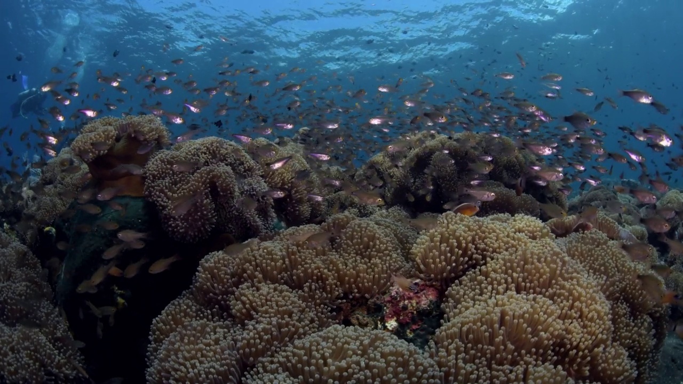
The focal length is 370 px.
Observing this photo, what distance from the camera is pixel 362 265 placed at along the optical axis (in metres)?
3.56

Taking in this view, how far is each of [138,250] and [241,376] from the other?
2.97 metres

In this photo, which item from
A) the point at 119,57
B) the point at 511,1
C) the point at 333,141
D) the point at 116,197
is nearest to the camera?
the point at 116,197

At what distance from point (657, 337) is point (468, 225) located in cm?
220

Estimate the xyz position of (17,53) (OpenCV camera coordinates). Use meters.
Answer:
(-37.80, -16.17, 42.69)

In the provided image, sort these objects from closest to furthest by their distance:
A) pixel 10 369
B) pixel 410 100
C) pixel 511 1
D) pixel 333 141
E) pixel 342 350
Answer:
1. pixel 342 350
2. pixel 10 369
3. pixel 333 141
4. pixel 410 100
5. pixel 511 1

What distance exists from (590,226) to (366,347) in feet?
11.5

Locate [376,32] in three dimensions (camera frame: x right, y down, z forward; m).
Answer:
(3.96, -18.06, 41.44)

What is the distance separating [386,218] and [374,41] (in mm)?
40703

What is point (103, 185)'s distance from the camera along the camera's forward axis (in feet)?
17.5

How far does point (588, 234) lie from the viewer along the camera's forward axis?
4008mm

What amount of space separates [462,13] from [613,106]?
1211 inches

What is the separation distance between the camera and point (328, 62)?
4681 cm

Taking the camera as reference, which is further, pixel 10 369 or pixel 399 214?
pixel 399 214

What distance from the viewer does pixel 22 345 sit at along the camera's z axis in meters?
4.18

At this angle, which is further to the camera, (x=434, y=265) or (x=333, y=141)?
(x=333, y=141)

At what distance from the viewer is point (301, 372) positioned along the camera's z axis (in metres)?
2.55

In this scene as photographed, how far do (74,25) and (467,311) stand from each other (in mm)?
48492

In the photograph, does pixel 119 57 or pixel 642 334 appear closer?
pixel 642 334

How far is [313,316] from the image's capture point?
324 centimetres

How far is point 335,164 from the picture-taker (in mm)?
11742

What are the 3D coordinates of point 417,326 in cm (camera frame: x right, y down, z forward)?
(69, 121, 330)

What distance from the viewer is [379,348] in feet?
8.43
